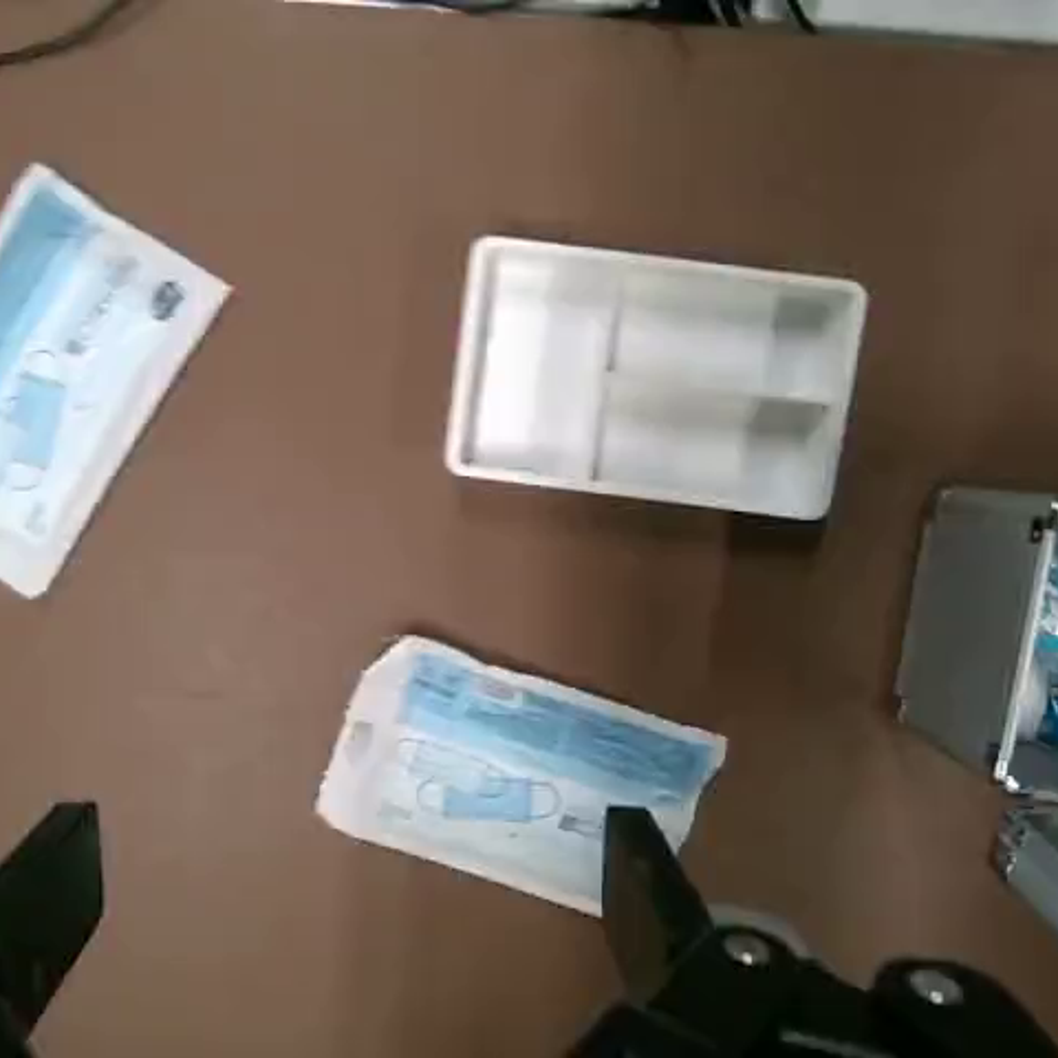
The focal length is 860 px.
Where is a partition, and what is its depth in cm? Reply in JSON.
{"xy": [653, 382], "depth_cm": 54.5}
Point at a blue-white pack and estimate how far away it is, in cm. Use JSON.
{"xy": [514, 768], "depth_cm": 56.0}
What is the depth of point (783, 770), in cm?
56.9
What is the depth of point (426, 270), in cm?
54.6
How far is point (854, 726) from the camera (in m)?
0.565
